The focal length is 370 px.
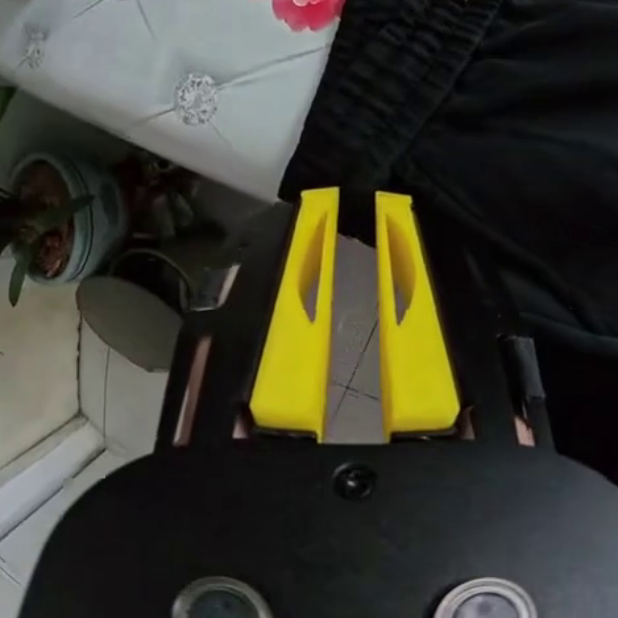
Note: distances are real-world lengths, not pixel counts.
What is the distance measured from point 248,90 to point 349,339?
1.112 m

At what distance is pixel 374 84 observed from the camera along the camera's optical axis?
0.605 feet

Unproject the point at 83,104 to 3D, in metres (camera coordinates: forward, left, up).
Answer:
(0.266, 0.209, 0.161)

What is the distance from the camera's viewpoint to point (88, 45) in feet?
0.761

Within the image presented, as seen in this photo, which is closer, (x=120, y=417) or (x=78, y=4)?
(x=78, y=4)

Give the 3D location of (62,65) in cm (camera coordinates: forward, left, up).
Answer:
(24.5, 23.3, 19.2)

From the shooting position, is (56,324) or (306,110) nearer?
(306,110)

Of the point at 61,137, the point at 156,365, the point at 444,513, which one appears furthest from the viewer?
the point at 156,365

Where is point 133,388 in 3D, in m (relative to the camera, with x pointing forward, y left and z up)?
(1.715, 0.828, -0.411)

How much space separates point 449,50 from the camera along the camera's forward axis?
16.5cm

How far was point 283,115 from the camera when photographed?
8.46 inches

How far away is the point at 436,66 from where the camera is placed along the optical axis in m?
0.171

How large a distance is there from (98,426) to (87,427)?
0.068 metres

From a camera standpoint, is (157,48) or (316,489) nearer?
(316,489)

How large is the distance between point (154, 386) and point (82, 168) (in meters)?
1.184

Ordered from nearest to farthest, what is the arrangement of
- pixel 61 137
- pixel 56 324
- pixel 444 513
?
pixel 444 513, pixel 61 137, pixel 56 324

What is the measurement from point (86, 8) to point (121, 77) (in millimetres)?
91

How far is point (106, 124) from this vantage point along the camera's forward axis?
0.273 meters

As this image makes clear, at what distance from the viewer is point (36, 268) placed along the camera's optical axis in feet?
2.388

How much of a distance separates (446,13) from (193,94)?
0.590 ft

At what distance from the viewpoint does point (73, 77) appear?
24.8 centimetres

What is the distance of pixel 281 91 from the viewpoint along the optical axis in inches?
8.24

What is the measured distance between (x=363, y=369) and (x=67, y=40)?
122.9cm
